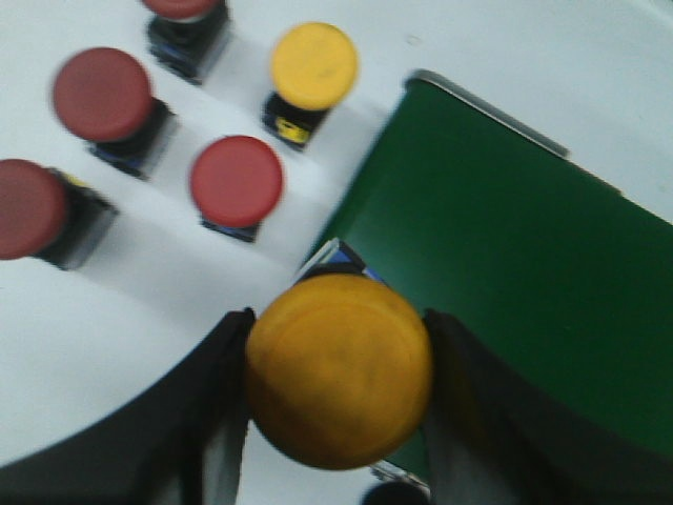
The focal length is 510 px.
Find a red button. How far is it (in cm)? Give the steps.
Location: (237, 173)
Edge pixels: (190, 181), (282, 181)
Size in pixels = 282 - 190 = 92 px
Real size: about 3.6 cm
Depth = focal length * real size / size in pixels = 510 * 3.6 / 92 = 20.0 cm
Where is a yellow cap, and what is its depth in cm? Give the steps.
Location: (313, 60)
Edge pixels: (314, 22), (314, 109)
Size in pixels = 109 - 22 = 87 px
Real size: about 3.7 cm
Depth = focal length * real size / size in pixels = 510 * 3.7 / 87 = 21.7 cm
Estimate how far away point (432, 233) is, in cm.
22.2
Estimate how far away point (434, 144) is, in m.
0.225
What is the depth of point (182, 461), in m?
0.073
